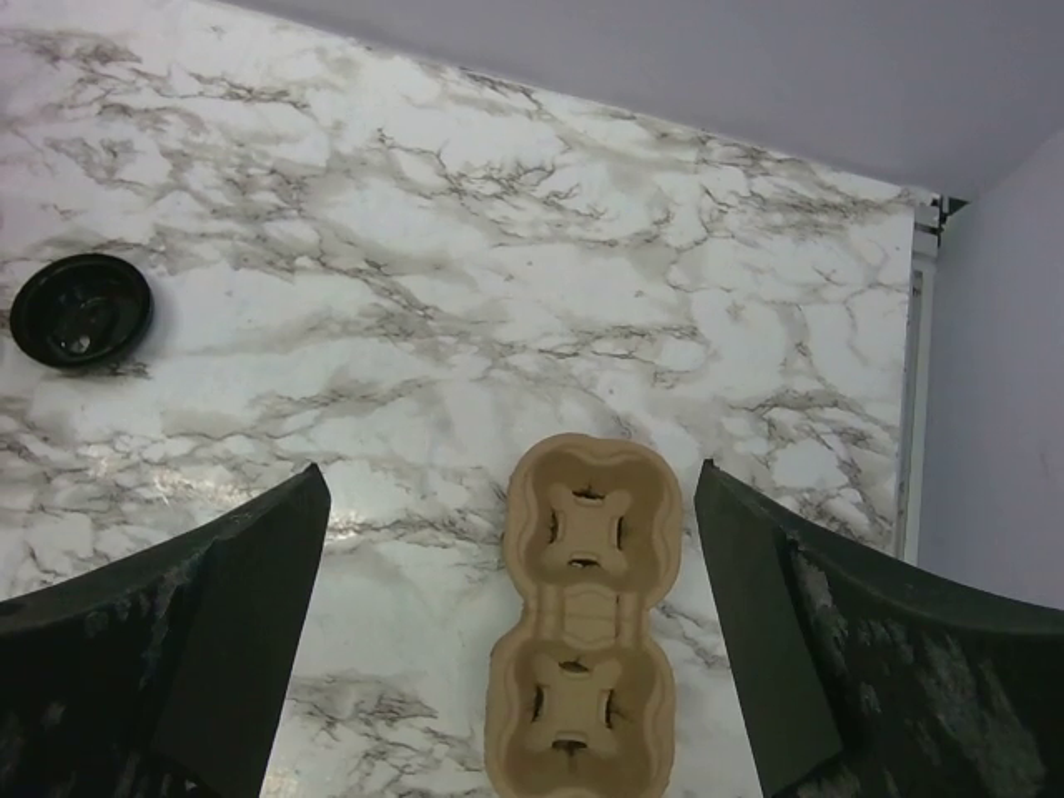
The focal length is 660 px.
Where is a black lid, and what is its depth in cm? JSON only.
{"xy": [83, 311], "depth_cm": 46.8}
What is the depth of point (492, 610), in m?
0.442
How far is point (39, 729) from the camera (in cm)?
6.4
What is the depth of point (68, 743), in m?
0.068
